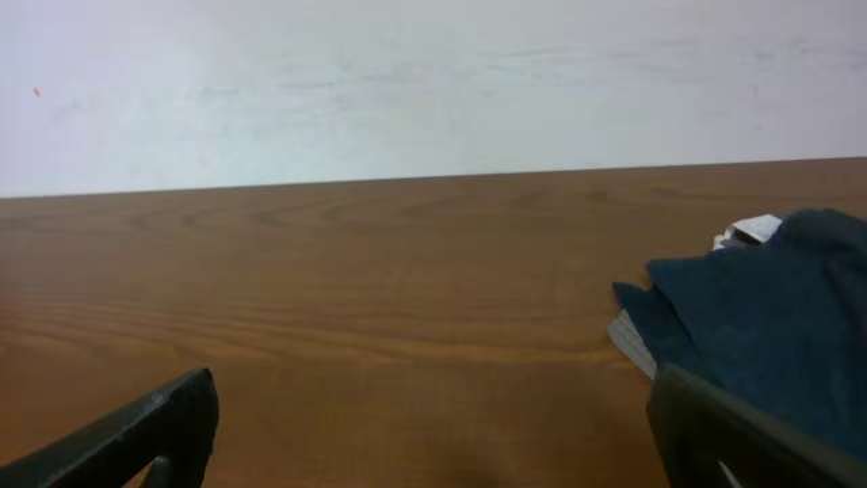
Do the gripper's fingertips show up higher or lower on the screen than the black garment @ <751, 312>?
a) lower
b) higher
a
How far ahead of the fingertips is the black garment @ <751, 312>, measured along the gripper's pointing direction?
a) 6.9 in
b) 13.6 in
a
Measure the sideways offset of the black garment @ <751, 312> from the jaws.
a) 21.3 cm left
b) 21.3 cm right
b
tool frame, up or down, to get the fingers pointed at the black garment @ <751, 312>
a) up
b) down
b
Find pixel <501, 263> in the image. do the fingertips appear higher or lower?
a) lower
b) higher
a
